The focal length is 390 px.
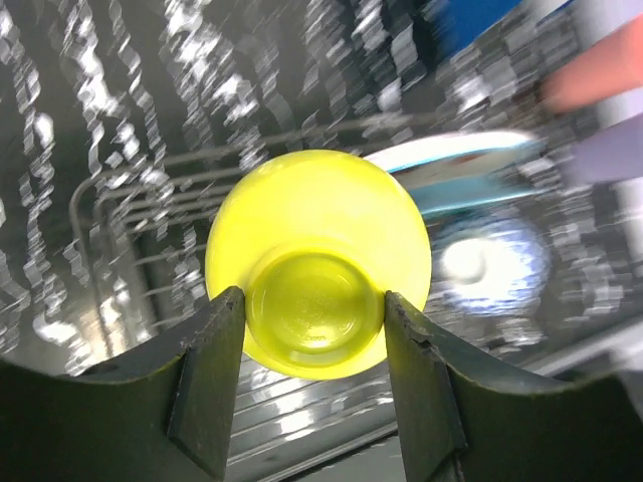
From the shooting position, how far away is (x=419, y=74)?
49.9 centimetres

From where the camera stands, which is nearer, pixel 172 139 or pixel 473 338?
pixel 172 139

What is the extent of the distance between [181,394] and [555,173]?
24.52 inches

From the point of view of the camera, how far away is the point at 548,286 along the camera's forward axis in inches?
21.50

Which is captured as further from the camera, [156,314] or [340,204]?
[156,314]

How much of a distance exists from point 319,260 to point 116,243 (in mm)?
310

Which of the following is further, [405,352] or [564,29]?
[564,29]

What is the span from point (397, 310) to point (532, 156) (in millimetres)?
525

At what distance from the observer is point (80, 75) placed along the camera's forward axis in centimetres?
37.6

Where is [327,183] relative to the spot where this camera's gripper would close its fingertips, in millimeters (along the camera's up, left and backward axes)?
(43, -3, -4)

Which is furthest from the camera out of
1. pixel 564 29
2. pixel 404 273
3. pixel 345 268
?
pixel 564 29

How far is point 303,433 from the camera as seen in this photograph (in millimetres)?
425

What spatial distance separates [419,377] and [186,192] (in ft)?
1.161

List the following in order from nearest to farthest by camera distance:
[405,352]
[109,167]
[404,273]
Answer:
[405,352] → [404,273] → [109,167]

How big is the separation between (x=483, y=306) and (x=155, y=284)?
1.078ft

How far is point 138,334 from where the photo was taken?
0.379 m

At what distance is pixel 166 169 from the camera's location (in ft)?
1.299

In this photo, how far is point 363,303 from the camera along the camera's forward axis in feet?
0.473

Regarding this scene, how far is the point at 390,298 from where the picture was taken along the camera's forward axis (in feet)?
0.459

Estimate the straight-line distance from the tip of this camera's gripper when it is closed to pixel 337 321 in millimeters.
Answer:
12

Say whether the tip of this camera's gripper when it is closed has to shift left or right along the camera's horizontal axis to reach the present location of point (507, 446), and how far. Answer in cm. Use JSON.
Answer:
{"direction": "right", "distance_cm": 3.0}

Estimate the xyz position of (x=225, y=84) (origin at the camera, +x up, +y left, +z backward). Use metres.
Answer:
(0.172, 0.105, -0.420)

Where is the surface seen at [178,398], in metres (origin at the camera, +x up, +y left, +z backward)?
(-0.029, 0.027, -0.073)

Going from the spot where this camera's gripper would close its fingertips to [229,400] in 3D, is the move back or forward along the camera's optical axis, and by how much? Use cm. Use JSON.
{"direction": "back", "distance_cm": 3.4}

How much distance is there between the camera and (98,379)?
0.062 meters

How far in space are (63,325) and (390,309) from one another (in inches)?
13.76

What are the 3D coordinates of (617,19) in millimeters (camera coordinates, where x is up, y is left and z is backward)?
(353, -461, -608)
